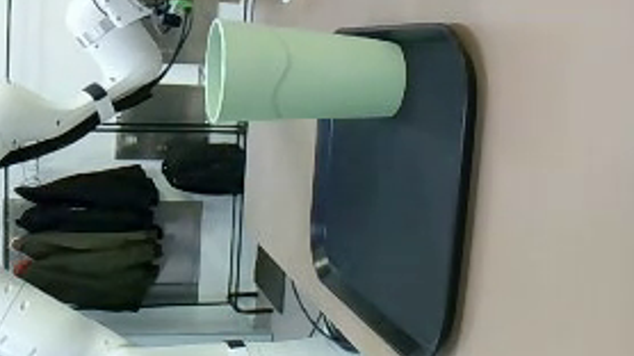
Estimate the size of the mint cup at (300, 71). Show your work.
True span ≈ 16.9 cm
Edges: (206, 71), (404, 71)
Apparent span = 404 - 206 = 198 px
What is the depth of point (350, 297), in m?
0.793
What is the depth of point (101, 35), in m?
1.205
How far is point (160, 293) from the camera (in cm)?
475.3
